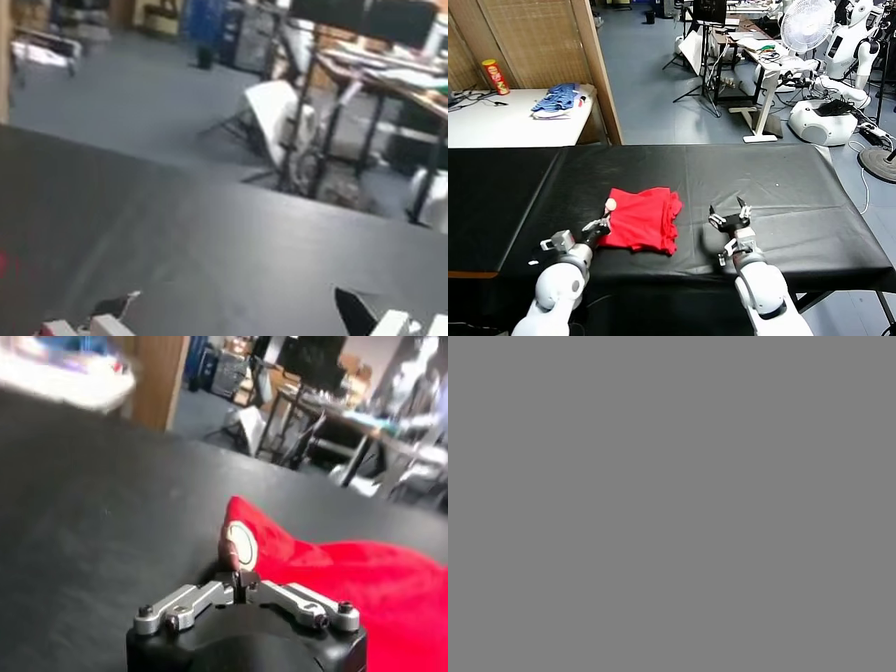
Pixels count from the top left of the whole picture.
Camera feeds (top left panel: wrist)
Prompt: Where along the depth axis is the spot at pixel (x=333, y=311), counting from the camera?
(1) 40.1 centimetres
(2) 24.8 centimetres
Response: 1

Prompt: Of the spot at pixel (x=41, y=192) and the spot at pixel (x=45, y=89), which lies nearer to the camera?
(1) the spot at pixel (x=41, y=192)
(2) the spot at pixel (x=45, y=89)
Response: 1

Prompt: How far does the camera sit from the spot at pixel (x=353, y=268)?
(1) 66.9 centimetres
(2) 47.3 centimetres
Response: 2

